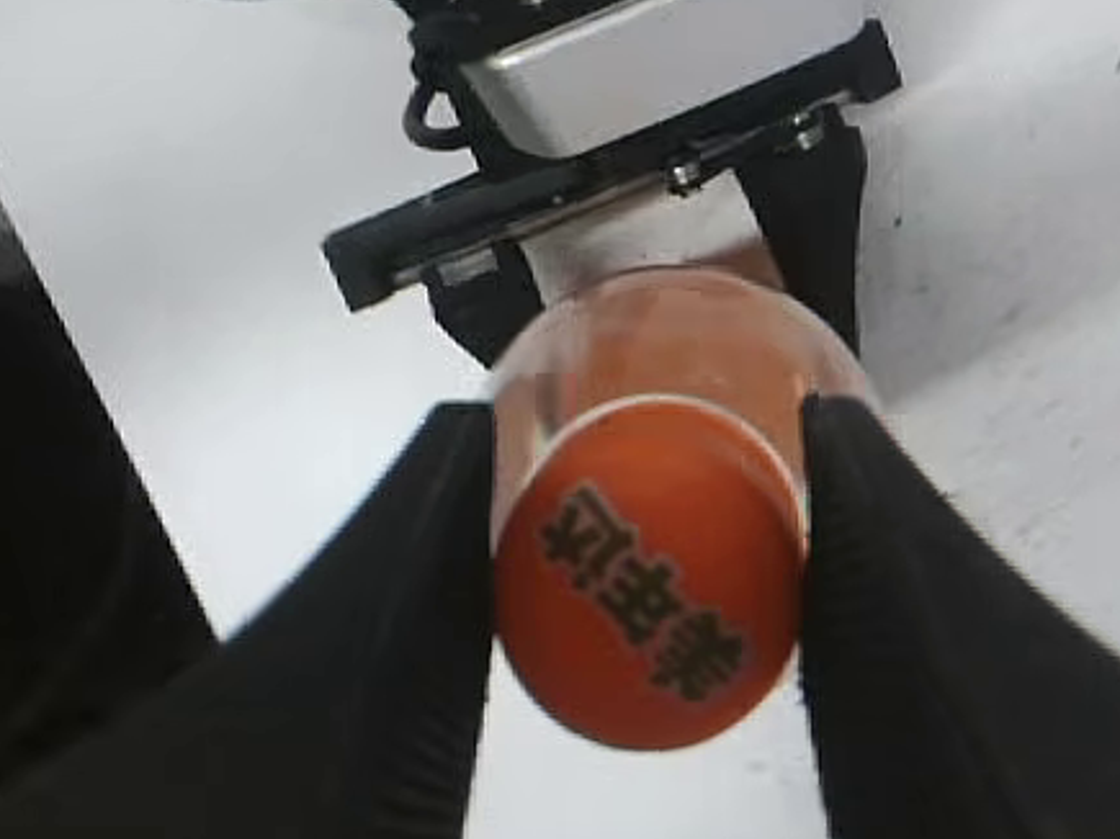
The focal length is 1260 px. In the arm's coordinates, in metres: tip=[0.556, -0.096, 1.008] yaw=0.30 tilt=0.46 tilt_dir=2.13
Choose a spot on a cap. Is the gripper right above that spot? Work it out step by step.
Cap: pixel (647, 606)
Spot straight below the gripper: (652, 508)
Error right in the image ≈ 0.000 m
Error up in the image ≈ -0.005 m
Image right, in the arm's axes = (cos(yaw), sin(yaw)) = (cos(0.30), sin(0.30)) = (0.955, 0.296)
Image up, in the arm's axes = (-sin(yaw), cos(yaw)) = (-0.296, 0.955)
Move = error right × image right + error up × image up = 0.000 × (0.955, 0.296) + (-0.005) × (-0.296, 0.955) = (0.001, -0.005) m
New position = tip + move = (0.556, -0.096) + (0.001, -0.005) = (0.557, -0.101) m
Length of the move = √(0.001² + (-0.005)²) = 0.005 m
Lined up (within 0.02 m)? 0.005 < 0.02, so yes
